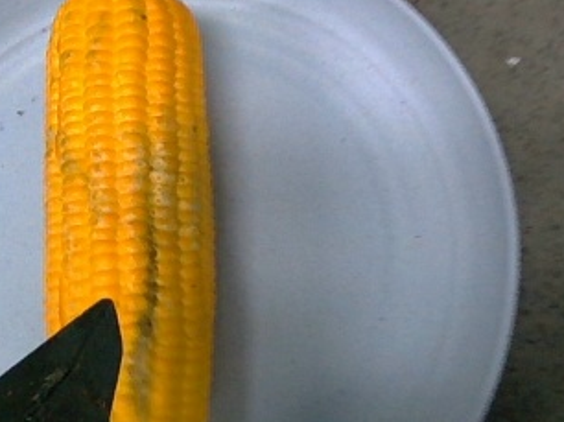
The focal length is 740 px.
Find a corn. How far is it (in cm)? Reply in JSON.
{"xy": [129, 183], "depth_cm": 19.8}
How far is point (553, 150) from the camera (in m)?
0.255
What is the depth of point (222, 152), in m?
0.249
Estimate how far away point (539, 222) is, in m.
0.245
